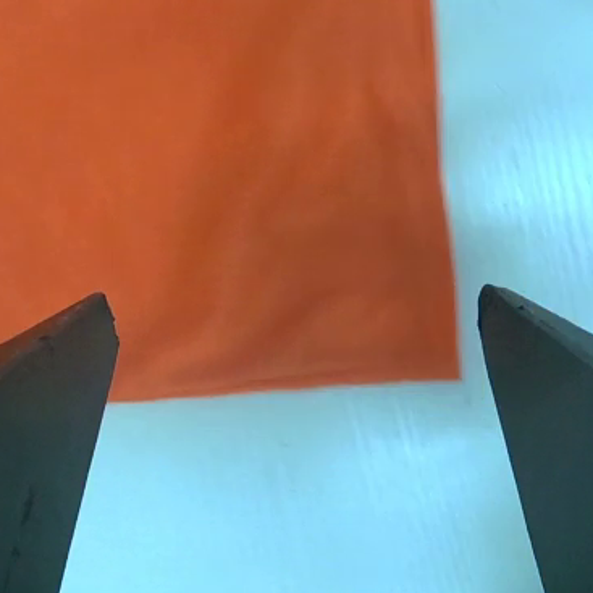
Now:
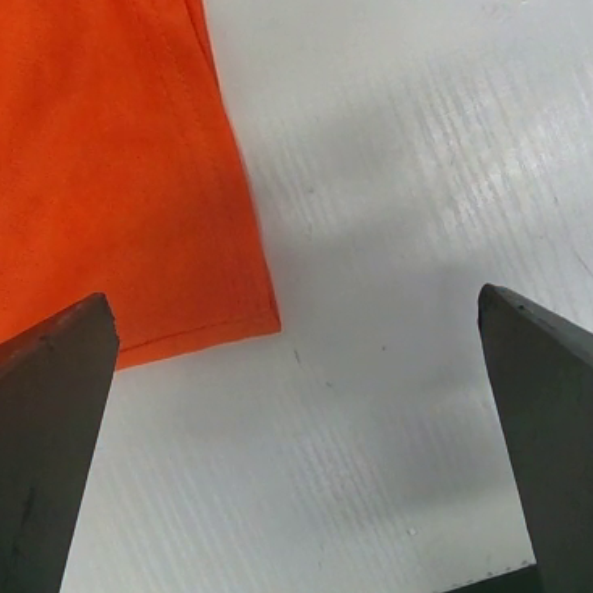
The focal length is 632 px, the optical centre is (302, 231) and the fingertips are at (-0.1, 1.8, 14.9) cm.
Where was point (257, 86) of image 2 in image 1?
[473, 182]
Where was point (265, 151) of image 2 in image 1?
[470, 233]
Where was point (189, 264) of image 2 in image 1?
[394, 313]
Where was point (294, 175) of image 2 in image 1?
[489, 256]
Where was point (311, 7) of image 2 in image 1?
[527, 129]
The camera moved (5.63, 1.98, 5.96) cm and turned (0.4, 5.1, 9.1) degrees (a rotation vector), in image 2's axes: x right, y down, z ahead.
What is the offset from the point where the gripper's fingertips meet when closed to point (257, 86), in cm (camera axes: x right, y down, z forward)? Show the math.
Same point in image 1: (473, 182)
Lens distortion: small
Corrected for the turn = (473, 182) rotated by (-0.4, -5.1, -9.1) degrees = (405, 166)
Parallax in x = 405 - 257 = 148 px
Pixels from centre = 405 - 302 = 103 px
Depth = (focal length * move right - pixels from centre * move ahead) / parallax = (632 * 5.63 - 103 * 5.96) / 148 = (3558.16 - 613.88) / 148 = 2944.28 / 148 = 19.9 cm
Right of the camera = (x - centre x) * depth / focal length = (257 - 302) * 19.9 / 632 = -1.4 cm
Down from the camera = (y - centre y) * depth / focal length = (86 - 231) * 19.9 / 632 = -4.6 cm
Offset = (right, down, depth) - fingertips = (-1.4, -4.6, 19.9) - (-0.1, 1.8, 14.9) = (-1.3, -6.4, 5.0) cm
Between the fingers? no
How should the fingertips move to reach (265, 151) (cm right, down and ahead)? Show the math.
Same point in image 1: (470, 233)
Lens distortion: small
Corrected for the turn = (470, 233) rotated by (-0.4, -5.1, -9.1) degrees = (410, 216)
Parallax in x = 410 - 265 = 145 px
Pixels from centre = 410 - 302 = 108 px
Depth = (focal length * move right - pixels from centre * move ahead) / parallax = (632 * 5.63 - 108 * 5.96) / 145 = (3558.16 - 643.68) / 145 = 2914.48 / 145 = 20.1 cm
Right of the camera = (x - centre x) * depth / focal length = (265 - 302) * 20.1 / 632 = -1.2 cm
Down from the camera = (y - centre y) * depth / focal length = (151 - 231) * 20.1 / 632 = -2.5 cm
Offset = (right, down, depth) - fingertips = (-1.2, -2.5, 20.1) - (-0.1, 1.8, 14.9) = (-1.1, -4.3, 5.2) cm
Between the fingers? no
